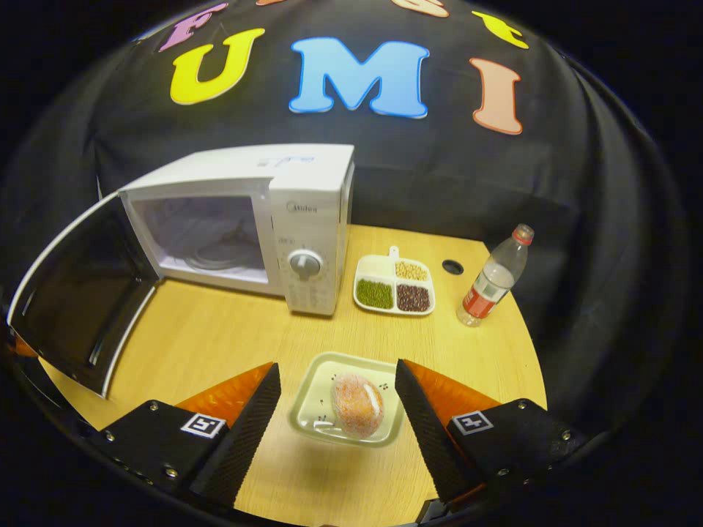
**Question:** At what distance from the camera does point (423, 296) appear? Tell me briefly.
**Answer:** It's 43.5cm away.

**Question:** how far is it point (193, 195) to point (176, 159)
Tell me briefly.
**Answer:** Approximately 44.0cm.

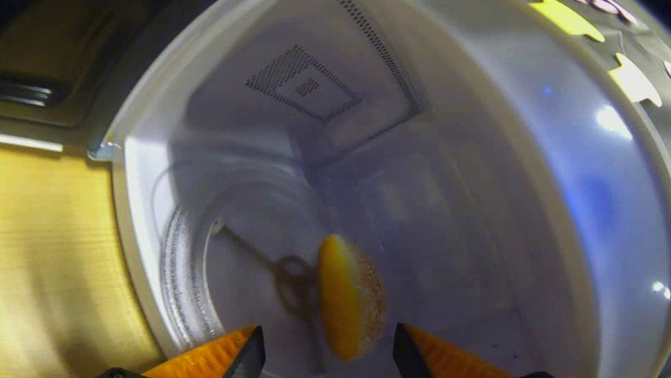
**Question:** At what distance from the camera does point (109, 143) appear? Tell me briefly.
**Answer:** It's 14.5cm away.

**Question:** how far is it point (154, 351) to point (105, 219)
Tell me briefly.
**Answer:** Approximately 11.2cm.

